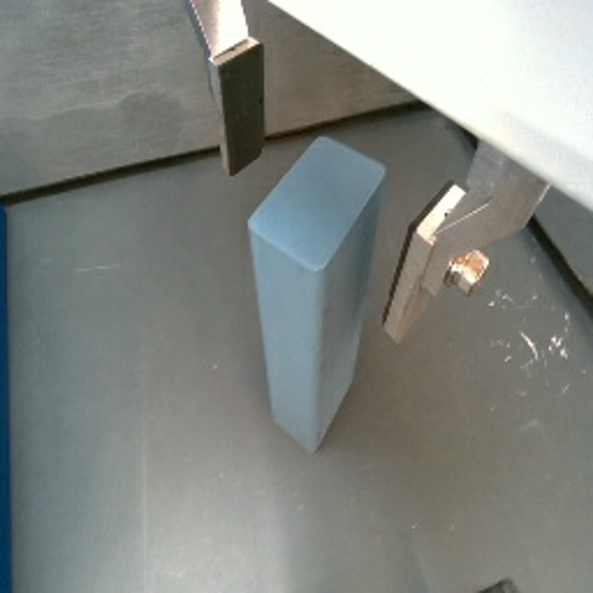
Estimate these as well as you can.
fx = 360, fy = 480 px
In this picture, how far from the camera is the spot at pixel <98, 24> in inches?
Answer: 10.1 inches
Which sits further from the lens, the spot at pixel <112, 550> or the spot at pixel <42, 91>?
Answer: the spot at pixel <42, 91>
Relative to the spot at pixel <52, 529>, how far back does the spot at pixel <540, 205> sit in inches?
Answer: 2.7 inches
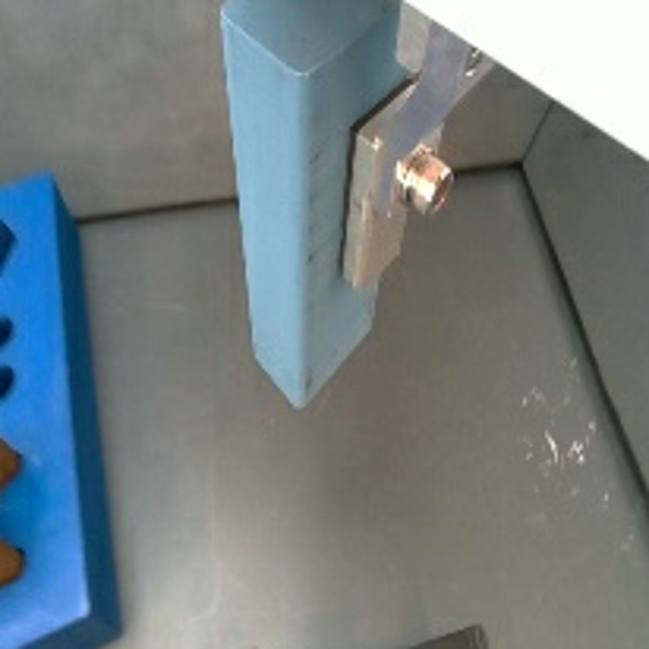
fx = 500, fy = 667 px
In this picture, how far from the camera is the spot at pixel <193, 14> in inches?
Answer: 13.8 inches
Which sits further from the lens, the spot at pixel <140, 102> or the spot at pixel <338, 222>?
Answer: the spot at pixel <140, 102>
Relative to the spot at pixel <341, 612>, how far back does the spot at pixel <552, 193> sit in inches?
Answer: 4.2 inches
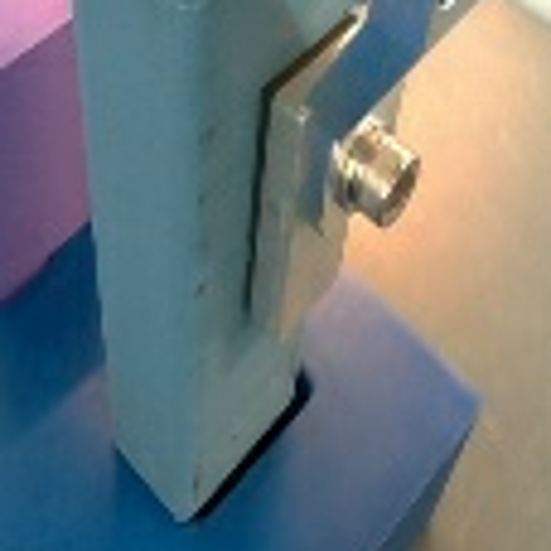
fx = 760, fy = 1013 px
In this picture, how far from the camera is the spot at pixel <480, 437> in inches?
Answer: 10.0 inches
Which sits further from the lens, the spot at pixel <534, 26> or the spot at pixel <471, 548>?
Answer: the spot at pixel <534, 26>
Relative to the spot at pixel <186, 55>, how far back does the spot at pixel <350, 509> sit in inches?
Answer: 2.6 inches
